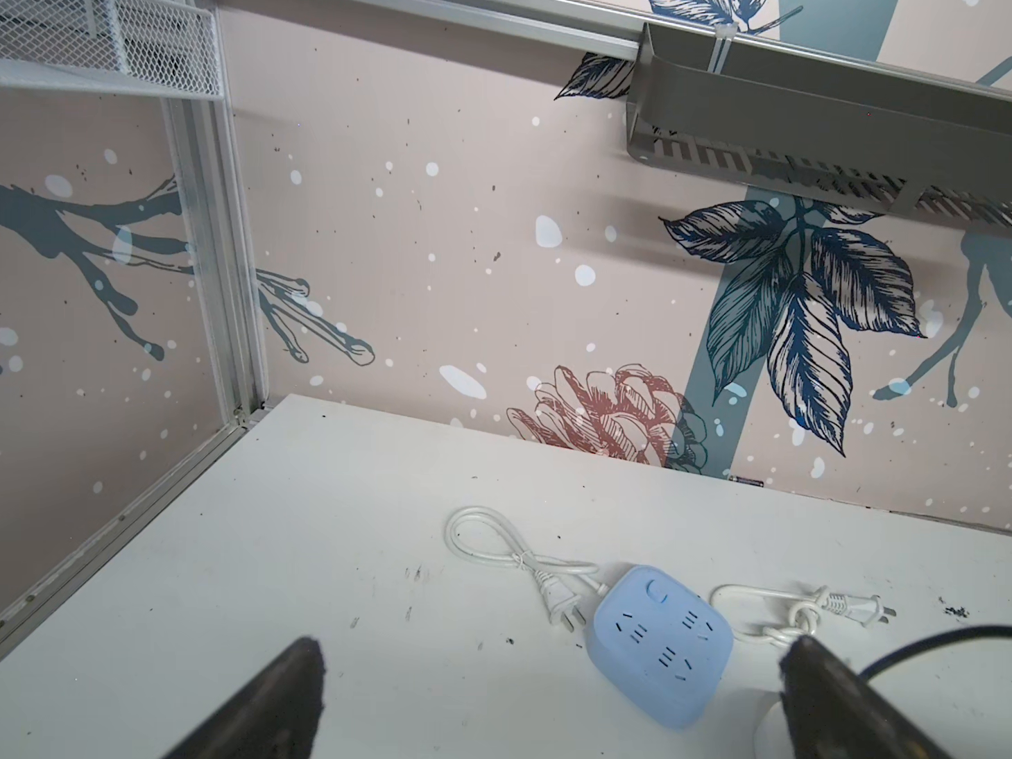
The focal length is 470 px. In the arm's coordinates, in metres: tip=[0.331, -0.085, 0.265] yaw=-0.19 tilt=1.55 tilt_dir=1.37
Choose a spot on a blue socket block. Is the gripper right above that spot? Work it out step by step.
Blue socket block: pixel (662, 645)
Spot straight below the gripper: below the picture
Offset right in the picture ≈ 0.131 m
Offset up in the picture ≈ 0.170 m
Picture right, in the arm's axes = (cos(yaw), sin(yaw)) = (cos(-0.19), sin(-0.19)) = (0.982, -0.189)
Picture up, in the arm's axes = (-sin(yaw), cos(yaw)) = (0.189, 0.982)
Move = offset right · picture right + offset up · picture up = 0.131 · (0.982, -0.189) + 0.170 · (0.189, 0.982) = (0.161, 0.142) m
Target = tip + move = (0.331, -0.085) + (0.161, 0.142) = (0.492, 0.057) m
Distance to move = √(0.161² + 0.142²) = 0.215 m
Lined up (within 0.02 m)? 0.215 ≥ 0.02, so no
